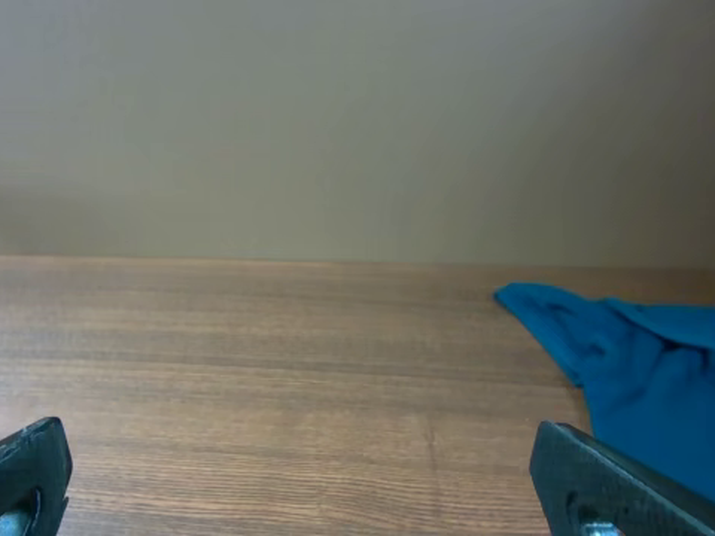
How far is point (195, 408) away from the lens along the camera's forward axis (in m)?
0.371

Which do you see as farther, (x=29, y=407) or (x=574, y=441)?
(x=29, y=407)

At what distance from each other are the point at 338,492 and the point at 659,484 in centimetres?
27.2

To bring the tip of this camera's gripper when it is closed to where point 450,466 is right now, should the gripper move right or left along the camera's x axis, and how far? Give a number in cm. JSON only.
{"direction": "right", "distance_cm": 7.2}

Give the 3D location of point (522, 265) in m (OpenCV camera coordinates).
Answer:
(0.213, -0.003, 0.654)

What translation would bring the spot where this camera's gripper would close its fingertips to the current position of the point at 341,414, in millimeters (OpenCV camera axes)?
(-4, 80, 283)

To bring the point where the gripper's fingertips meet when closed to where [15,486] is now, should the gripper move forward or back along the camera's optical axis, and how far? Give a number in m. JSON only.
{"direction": "back", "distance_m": 0.023}

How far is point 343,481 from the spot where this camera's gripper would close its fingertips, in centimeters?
24.9

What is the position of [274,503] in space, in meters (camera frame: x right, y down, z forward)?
(-0.052, 0.149, 0.300)

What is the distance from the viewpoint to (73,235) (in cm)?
60.4

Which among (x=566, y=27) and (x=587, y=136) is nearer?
(x=566, y=27)

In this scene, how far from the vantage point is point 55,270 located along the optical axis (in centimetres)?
57.5

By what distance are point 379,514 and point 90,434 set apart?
0.216 m

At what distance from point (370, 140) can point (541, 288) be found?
25.3 centimetres

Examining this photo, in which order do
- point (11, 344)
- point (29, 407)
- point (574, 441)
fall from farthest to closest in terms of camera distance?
1. point (11, 344)
2. point (29, 407)
3. point (574, 441)

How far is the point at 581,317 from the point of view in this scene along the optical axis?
0.504 metres

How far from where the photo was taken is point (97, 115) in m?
0.536

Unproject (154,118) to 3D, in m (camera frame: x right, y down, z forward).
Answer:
(-0.237, -0.175, 0.541)

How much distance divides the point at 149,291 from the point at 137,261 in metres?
0.096

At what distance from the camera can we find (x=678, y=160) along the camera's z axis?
60.2cm

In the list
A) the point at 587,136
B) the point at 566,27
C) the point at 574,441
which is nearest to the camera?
the point at 574,441

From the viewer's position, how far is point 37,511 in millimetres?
78

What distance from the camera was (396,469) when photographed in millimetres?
332

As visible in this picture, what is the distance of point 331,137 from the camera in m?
0.565

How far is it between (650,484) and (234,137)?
0.553m

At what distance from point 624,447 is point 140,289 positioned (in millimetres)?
488

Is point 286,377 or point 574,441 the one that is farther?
point 286,377
